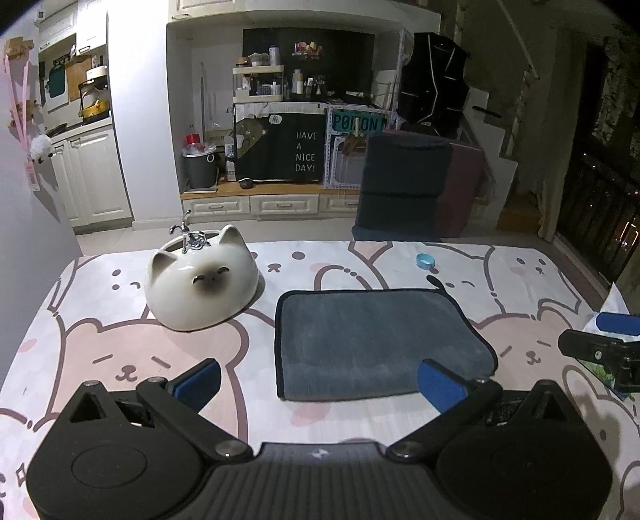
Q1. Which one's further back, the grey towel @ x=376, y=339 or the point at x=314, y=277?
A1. point at x=314, y=277

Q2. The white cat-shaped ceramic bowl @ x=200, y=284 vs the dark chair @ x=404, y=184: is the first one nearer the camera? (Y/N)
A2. Y

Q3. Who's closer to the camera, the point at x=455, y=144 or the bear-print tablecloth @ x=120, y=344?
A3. bear-print tablecloth @ x=120, y=344

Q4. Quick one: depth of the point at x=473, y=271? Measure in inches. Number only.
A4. 22.1

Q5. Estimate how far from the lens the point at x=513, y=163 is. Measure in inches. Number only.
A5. 75.2

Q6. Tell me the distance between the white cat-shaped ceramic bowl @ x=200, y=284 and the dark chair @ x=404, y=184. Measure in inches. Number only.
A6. 40.5

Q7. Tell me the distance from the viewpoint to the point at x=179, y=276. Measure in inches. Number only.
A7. 14.2

